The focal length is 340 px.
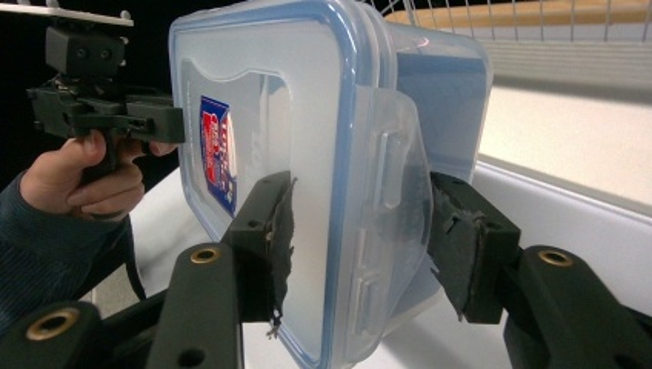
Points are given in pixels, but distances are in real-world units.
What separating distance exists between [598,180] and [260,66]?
21.6cm

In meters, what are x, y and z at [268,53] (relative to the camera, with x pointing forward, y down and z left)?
(0.112, -0.044, 0.019)

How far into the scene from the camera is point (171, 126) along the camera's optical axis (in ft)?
0.688

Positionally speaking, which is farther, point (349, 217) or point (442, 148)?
point (442, 148)

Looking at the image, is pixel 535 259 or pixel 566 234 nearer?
pixel 535 259

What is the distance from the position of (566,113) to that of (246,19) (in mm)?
247

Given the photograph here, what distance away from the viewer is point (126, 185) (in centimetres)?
27.2

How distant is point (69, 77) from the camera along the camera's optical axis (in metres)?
0.235

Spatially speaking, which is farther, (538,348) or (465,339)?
(465,339)

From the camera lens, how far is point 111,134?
242mm

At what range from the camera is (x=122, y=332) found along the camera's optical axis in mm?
61

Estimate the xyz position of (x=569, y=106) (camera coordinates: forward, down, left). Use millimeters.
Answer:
(253, -59, -187)

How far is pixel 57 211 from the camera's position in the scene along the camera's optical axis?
0.263 metres

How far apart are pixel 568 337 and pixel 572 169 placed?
21.5 cm

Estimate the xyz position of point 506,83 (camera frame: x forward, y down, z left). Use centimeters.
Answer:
(30.3, -9.2, -16.5)

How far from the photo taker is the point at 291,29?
0.093m

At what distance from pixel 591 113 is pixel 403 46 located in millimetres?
226

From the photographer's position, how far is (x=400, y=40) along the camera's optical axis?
0.308ft

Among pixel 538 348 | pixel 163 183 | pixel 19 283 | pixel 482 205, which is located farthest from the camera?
pixel 163 183

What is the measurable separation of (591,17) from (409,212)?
391mm

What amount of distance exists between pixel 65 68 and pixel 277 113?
0.677 feet

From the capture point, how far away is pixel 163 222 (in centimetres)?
44.2

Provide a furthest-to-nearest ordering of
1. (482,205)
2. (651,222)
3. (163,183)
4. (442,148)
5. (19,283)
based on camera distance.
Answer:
1. (163,183)
2. (19,283)
3. (651,222)
4. (442,148)
5. (482,205)
